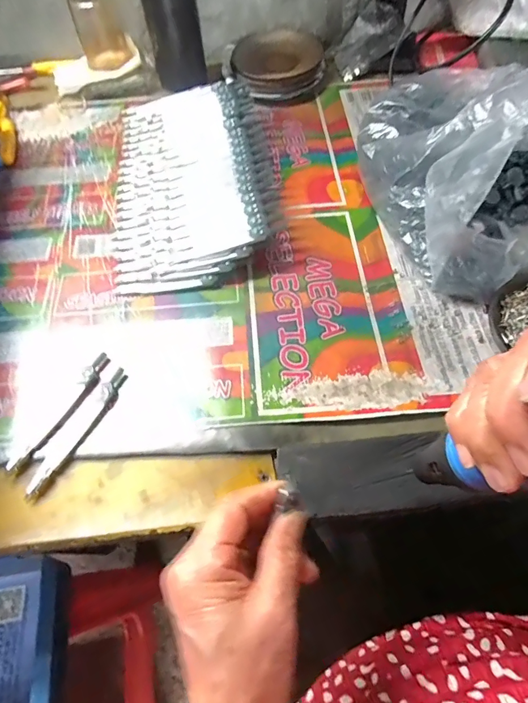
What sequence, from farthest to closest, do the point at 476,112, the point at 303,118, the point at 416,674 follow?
1. the point at 303,118
2. the point at 476,112
3. the point at 416,674

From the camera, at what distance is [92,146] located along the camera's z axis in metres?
0.497

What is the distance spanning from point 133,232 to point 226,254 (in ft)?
0.354

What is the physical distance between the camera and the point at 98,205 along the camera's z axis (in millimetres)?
443

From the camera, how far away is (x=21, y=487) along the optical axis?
0.294 m

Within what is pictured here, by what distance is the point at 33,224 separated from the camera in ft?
1.412

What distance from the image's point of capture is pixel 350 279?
1.270 ft

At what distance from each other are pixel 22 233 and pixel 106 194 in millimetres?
94

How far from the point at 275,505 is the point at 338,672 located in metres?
0.191

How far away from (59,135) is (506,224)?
0.523 meters

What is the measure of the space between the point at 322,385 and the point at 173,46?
18.55 inches

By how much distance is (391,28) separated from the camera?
528mm

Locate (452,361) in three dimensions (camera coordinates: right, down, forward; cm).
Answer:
(15.6, 0.9, 34.0)

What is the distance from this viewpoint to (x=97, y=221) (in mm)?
433

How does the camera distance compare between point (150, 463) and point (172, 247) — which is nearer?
point (150, 463)

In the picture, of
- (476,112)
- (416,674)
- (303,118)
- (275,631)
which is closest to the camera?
(275,631)

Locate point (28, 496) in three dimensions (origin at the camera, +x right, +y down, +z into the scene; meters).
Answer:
(-0.165, 0.101, 0.289)

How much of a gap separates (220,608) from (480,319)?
30.6cm

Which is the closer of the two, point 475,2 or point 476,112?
point 476,112

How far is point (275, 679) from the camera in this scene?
7.46 inches

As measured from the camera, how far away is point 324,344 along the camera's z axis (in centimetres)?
35.2

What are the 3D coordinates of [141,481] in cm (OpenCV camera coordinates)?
(-8.8, 9.4, 29.7)

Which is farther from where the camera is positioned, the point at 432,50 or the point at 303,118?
the point at 432,50
